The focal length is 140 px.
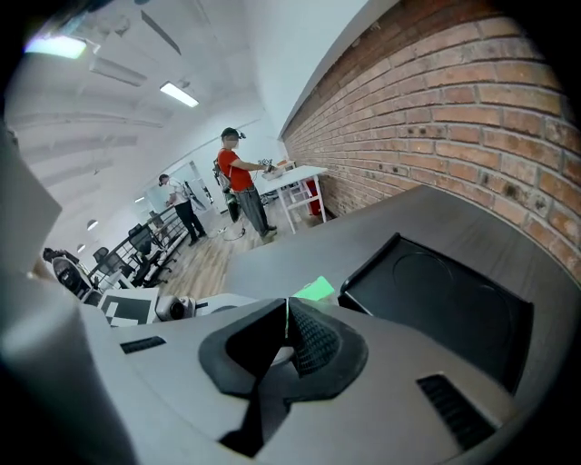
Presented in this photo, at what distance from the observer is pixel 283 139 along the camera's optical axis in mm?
3033

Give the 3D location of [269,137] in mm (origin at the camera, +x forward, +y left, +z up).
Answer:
(3185, 491, 2402)

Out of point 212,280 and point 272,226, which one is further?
point 272,226

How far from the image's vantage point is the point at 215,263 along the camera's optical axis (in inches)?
71.79

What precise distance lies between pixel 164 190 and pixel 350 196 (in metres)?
4.481

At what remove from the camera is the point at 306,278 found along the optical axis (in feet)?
0.918

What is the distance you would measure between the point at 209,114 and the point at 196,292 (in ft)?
13.350

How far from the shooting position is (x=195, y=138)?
285.0 cm

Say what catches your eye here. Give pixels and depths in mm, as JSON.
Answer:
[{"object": "distant person", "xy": [239, 173], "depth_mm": 1448}]

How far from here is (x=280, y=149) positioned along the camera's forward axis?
3352mm

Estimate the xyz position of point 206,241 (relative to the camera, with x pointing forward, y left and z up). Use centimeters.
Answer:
(265.6, 172.0, -24.4)

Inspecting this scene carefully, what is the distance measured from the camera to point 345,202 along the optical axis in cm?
126.9

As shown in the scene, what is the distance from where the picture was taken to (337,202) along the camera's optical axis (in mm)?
1474

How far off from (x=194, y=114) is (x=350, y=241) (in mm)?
4604

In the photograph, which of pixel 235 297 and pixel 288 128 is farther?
pixel 288 128

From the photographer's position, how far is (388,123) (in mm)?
446

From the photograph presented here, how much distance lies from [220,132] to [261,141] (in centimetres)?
113.9

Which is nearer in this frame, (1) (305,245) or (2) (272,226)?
(1) (305,245)
